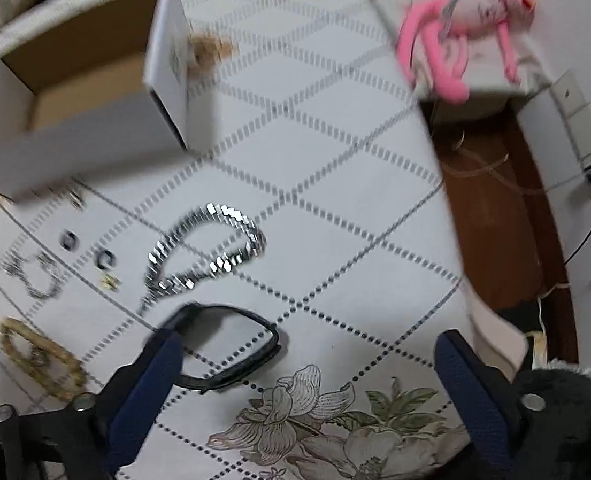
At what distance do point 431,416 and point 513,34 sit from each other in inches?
29.60

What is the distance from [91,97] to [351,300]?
0.868 feet

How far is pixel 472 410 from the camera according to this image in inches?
3.03

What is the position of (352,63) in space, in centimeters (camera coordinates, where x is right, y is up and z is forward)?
(4.4, 14.1, 23.3)

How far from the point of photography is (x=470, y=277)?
2.097 feet

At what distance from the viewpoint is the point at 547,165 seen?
1.871 feet

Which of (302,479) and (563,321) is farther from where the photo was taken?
(563,321)

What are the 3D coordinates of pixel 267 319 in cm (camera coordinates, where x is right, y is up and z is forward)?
(-1.7, -4.7, 19.3)

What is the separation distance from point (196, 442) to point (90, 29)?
31.9cm

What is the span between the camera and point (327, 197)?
8.24 inches

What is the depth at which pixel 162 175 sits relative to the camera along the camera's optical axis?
21.2 cm

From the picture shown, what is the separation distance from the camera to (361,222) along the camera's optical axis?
206 millimetres

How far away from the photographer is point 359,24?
0.244 meters

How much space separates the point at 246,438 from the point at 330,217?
5.89 inches

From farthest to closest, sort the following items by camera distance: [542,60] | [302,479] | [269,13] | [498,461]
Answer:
1. [542,60]
2. [269,13]
3. [302,479]
4. [498,461]

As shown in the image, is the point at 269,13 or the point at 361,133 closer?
the point at 361,133

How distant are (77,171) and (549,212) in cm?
83.7

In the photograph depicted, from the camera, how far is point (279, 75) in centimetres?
23.0

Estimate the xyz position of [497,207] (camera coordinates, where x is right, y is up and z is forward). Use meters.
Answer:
(0.474, 0.077, 0.669)

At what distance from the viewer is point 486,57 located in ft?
1.772

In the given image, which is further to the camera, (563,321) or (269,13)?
(563,321)

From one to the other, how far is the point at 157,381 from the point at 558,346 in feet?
2.784

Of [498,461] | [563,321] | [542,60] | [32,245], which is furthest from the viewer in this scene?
[563,321]
